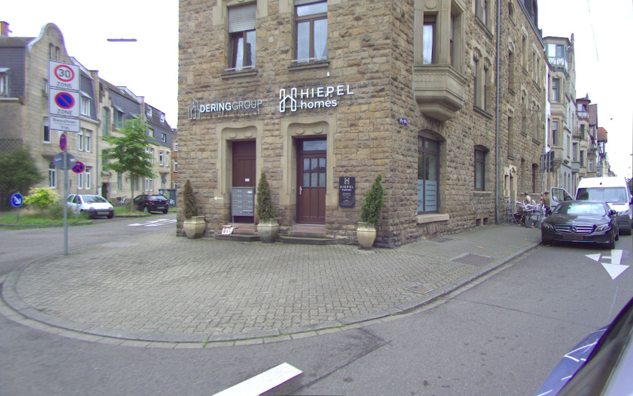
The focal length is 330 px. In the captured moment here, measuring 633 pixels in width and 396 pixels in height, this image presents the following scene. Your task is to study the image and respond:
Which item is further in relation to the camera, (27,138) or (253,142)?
(27,138)

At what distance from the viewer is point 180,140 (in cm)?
1087

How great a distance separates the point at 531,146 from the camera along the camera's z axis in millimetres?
20443

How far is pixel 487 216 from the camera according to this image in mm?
14618

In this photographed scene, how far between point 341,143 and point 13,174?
2778 cm

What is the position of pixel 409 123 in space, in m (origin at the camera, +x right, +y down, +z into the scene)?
(2.82, -1.95, 9.47)

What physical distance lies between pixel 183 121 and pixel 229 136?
1776 mm

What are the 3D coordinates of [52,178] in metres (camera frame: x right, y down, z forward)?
(-23.10, -1.39, 29.17)

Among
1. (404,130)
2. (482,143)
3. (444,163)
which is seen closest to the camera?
(404,130)

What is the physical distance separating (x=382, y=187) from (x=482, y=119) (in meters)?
8.43

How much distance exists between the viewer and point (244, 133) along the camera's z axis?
33.5 ft

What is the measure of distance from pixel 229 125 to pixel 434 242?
7.14 meters

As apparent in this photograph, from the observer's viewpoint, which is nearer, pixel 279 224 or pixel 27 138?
pixel 279 224

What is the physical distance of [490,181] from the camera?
15.3m

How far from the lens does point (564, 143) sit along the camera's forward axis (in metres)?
28.6

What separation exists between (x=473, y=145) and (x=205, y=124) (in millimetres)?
10436

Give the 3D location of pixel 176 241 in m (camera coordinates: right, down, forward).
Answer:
(-4.02, 1.35, 9.69)

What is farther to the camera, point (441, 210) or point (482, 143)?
point (482, 143)

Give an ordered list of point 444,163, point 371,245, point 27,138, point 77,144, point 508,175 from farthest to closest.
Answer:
point 77,144 > point 27,138 > point 508,175 > point 444,163 > point 371,245

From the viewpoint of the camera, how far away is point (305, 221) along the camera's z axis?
1012 centimetres

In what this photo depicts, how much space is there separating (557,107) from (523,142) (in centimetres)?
1283

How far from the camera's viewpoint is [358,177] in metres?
9.01

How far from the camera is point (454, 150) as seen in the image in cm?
1202
